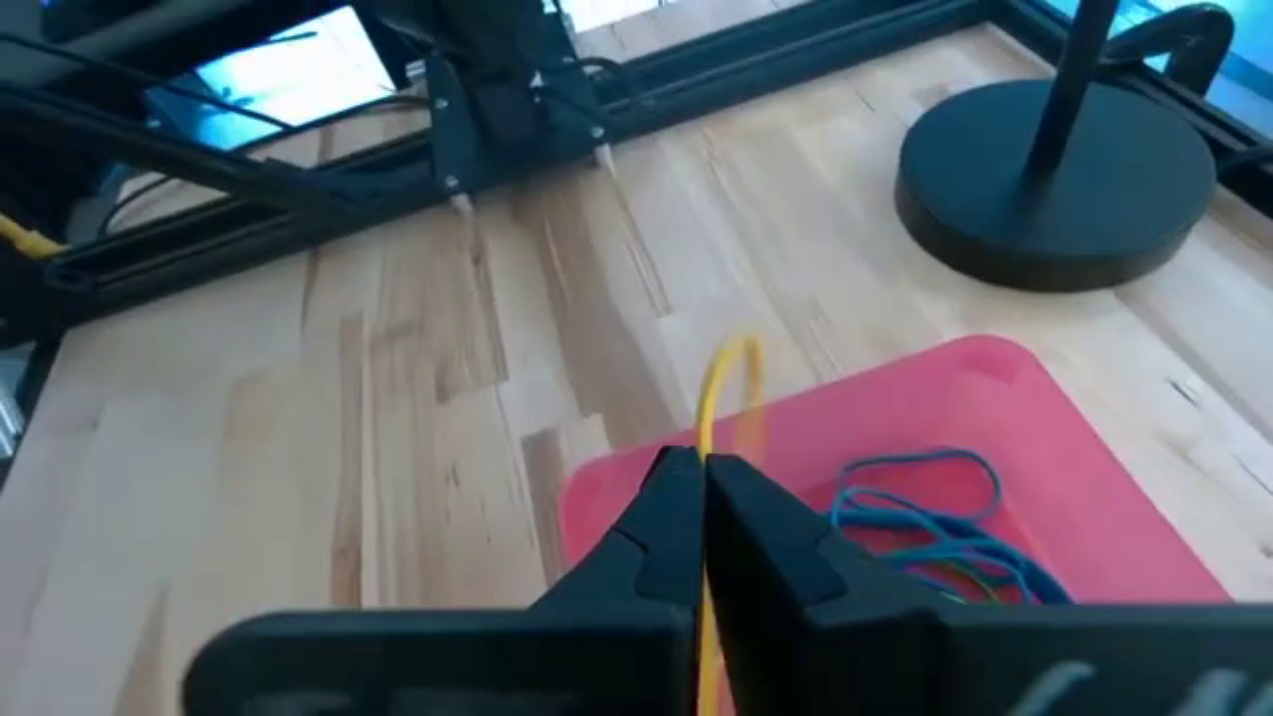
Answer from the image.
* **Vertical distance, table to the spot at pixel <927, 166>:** 2.1 cm
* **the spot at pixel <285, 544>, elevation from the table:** 0.0 cm
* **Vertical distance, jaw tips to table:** 17.9 cm
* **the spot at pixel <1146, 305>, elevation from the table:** 0.0 cm
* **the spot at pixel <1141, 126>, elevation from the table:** 2.3 cm
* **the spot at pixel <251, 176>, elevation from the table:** 5.7 cm
